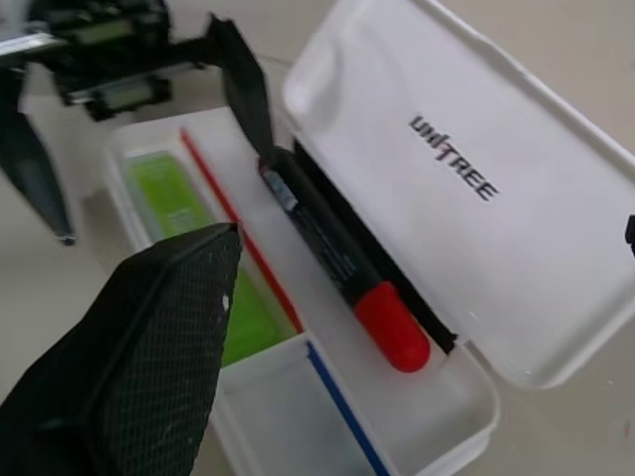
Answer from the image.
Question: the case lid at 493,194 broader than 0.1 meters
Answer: Nope.

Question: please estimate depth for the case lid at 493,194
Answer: 0.195 meters.

